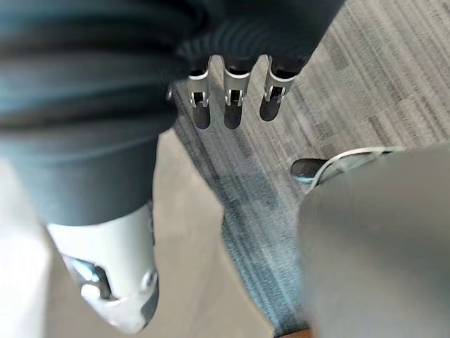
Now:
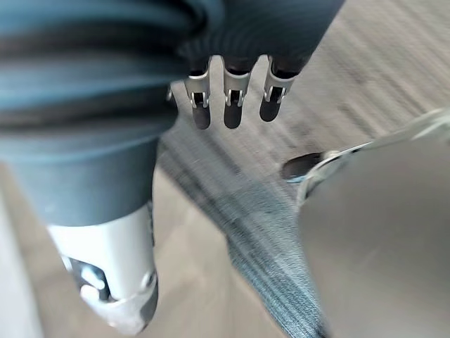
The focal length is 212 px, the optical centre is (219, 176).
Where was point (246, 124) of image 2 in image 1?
hidden
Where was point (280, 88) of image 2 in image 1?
on the gripper
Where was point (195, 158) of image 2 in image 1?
[212, 133]
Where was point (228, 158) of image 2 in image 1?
[244, 141]
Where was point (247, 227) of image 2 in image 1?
[244, 211]
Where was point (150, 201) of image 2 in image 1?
on the gripper
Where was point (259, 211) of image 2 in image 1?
[259, 199]
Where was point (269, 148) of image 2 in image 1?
[287, 142]
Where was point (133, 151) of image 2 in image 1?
on the gripper
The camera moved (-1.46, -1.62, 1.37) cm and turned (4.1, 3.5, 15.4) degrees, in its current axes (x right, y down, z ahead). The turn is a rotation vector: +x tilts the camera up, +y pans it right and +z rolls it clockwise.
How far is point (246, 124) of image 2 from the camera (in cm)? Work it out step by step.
Same point in image 1: hidden, so can't triangulate
Estimated depth ≈ 63.7 cm
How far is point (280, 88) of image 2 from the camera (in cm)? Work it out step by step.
Same point in image 1: it moves with the camera, so can't triangulate
Estimated depth ≈ 13.9 cm
